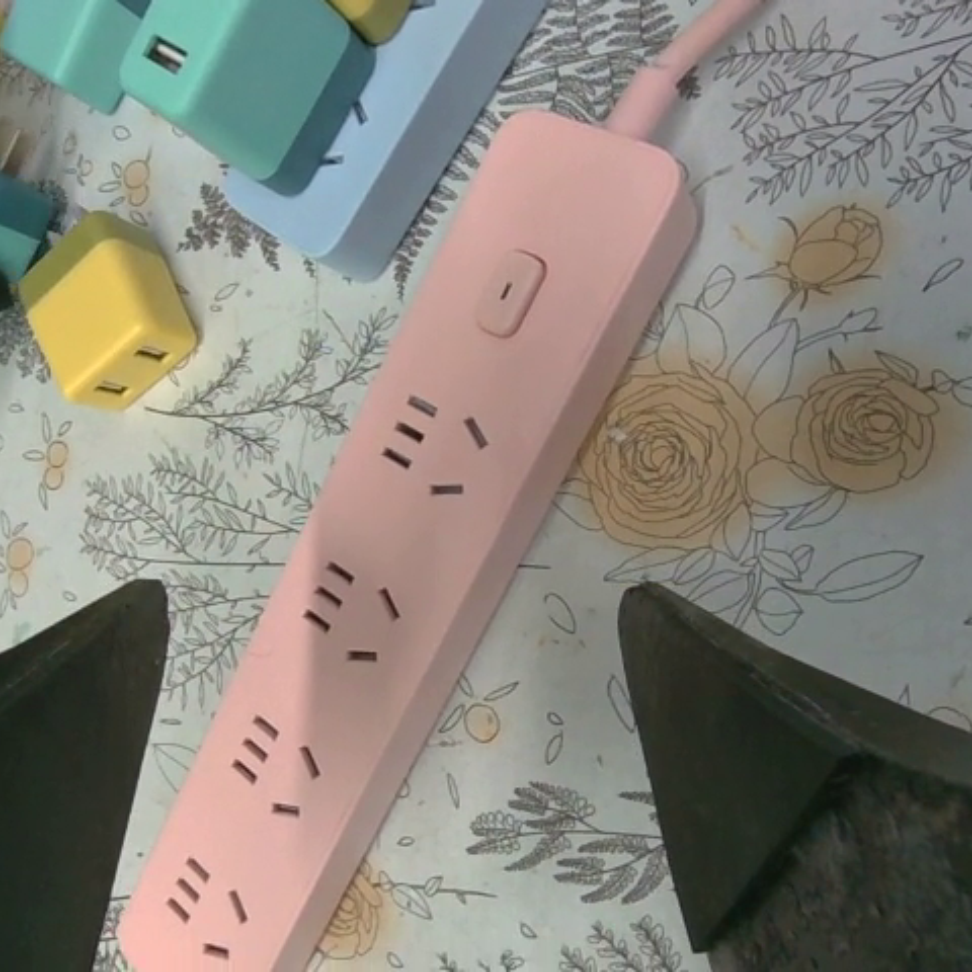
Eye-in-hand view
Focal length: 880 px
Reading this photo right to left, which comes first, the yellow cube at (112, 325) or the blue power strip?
the blue power strip
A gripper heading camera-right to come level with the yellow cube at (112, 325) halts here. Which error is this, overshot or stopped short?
overshot
